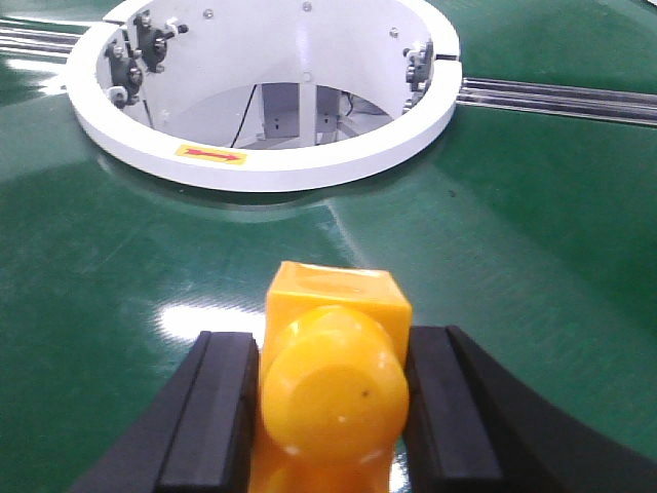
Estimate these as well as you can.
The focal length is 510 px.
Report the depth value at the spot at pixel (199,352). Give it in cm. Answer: Its depth is about 10.7 centimeters.
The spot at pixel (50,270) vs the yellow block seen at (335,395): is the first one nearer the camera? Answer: Nope.
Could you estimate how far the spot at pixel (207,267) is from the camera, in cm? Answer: Roughly 51.6 centimeters.
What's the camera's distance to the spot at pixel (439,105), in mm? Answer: Roughly 675 millimeters.
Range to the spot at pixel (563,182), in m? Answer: The spot at pixel (563,182) sits about 0.635 meters away.
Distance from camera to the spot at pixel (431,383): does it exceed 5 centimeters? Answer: Yep.
